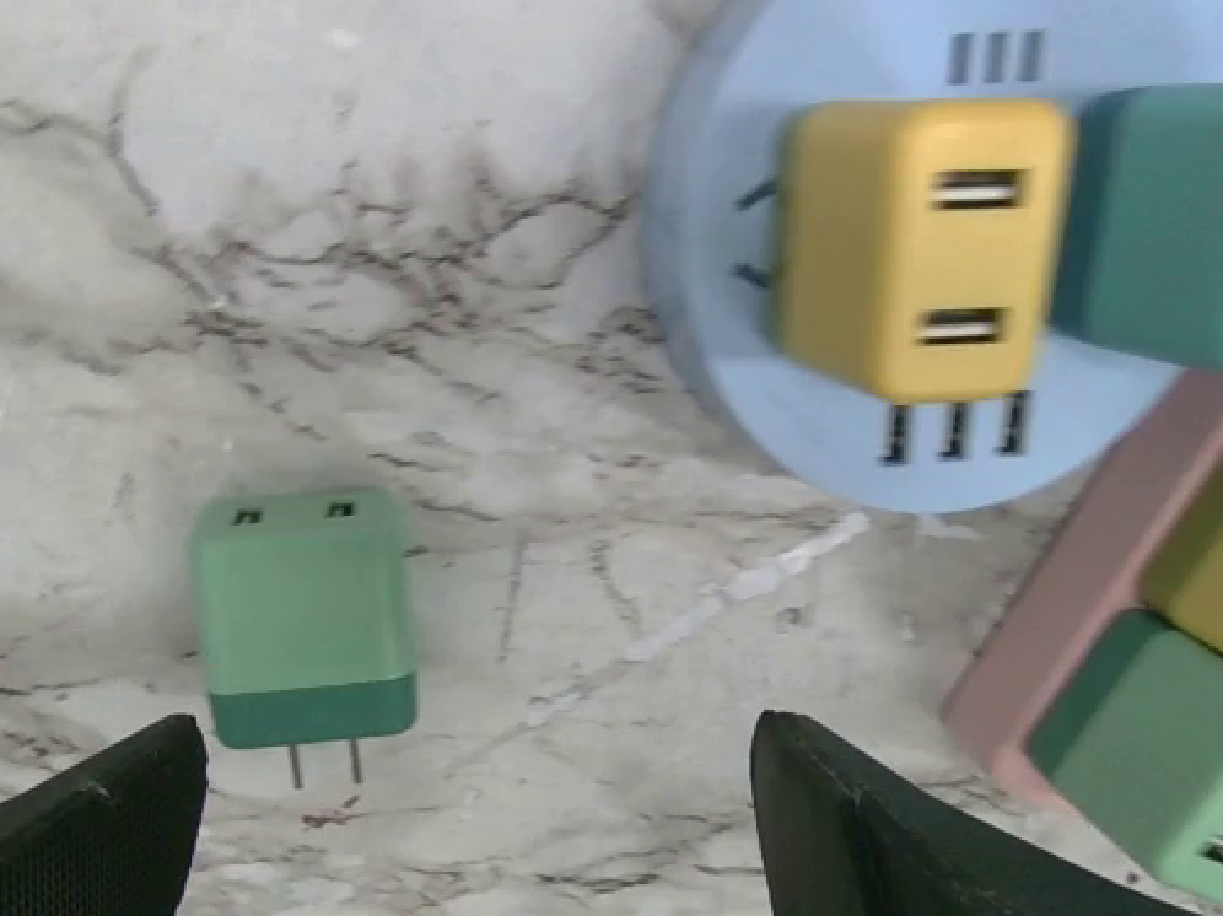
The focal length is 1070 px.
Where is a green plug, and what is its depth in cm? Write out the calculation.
Location: (293, 553)
Opposite edges: (292, 494), (315, 743)
Apparent size = √((315 - 292)² + (743 - 494)²) = 250 px
Real size ≈ 5.0 cm
Depth = focal length × real size / apparent size = 1070 × 5.0 / 250 = 21.4 cm
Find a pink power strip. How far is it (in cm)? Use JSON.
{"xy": [1037, 664], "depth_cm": 23.6}
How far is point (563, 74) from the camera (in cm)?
19.6
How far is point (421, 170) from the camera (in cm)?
19.9
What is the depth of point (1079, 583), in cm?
23.3
